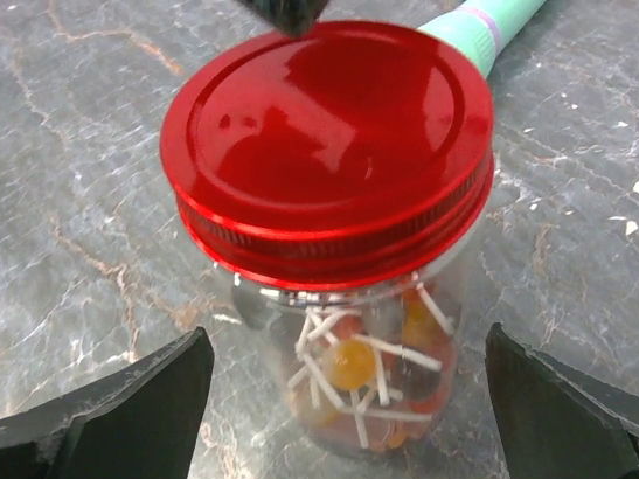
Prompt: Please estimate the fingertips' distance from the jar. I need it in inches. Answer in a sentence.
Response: The gap from the gripper tips to the jar is around 2.9in.

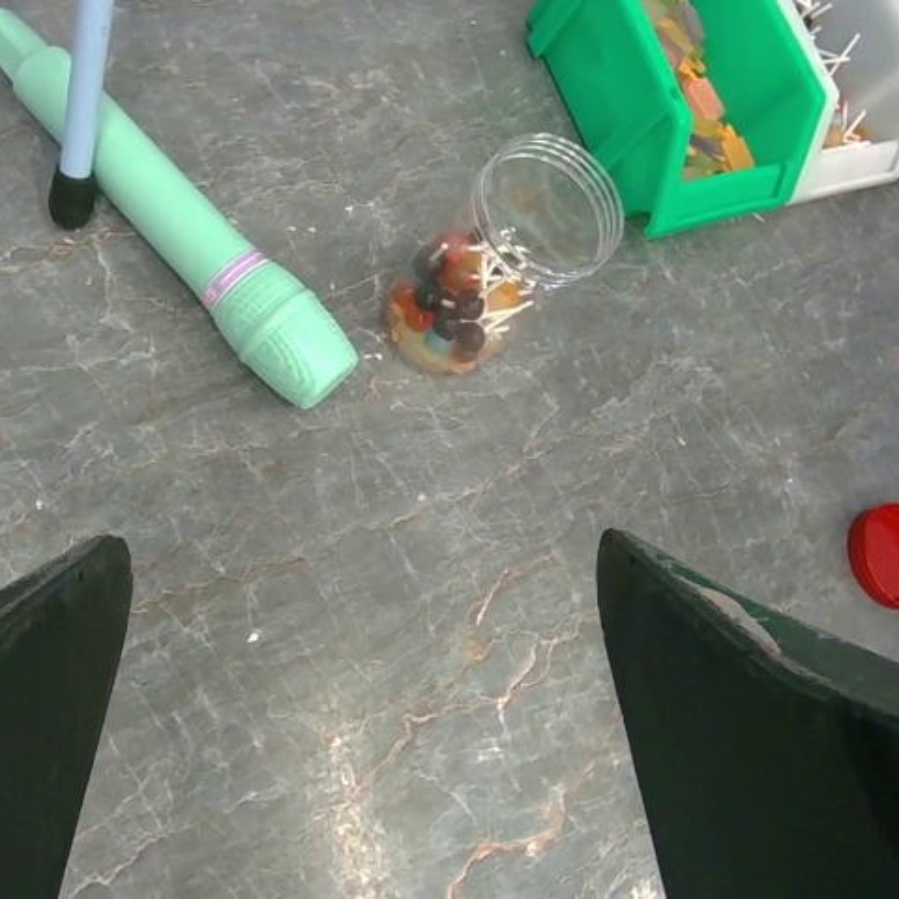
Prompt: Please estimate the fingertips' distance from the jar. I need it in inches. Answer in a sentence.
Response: The gap from the gripper tips to the jar is around 8.3in.

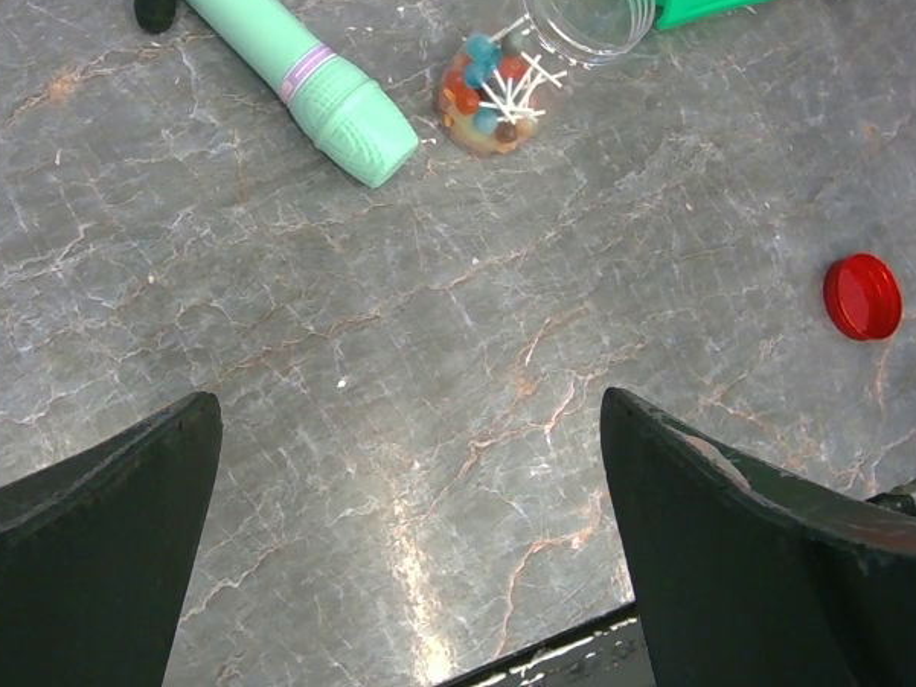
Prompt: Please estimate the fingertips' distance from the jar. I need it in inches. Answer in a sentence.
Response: The gap from the gripper tips to the jar is around 8.8in.

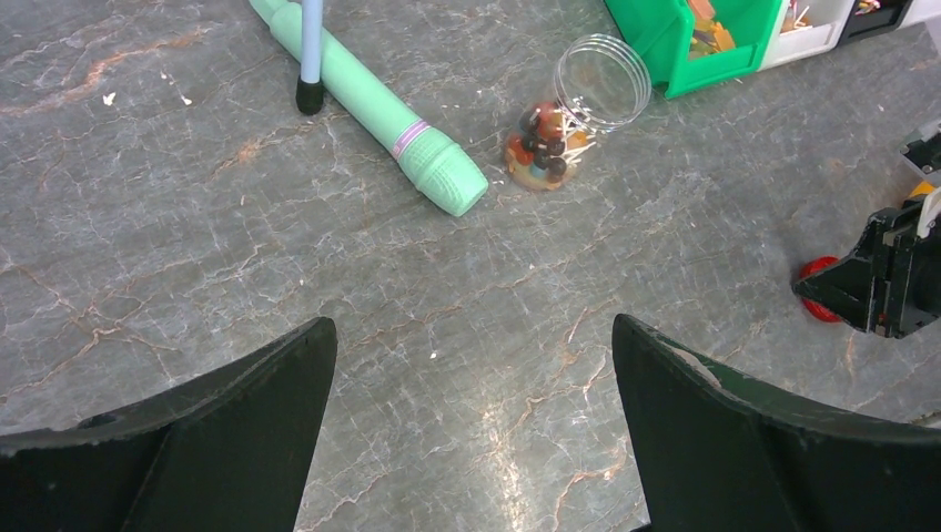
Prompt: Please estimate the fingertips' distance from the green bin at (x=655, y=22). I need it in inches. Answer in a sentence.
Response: The gap from the gripper tips to the green bin is around 15.5in.

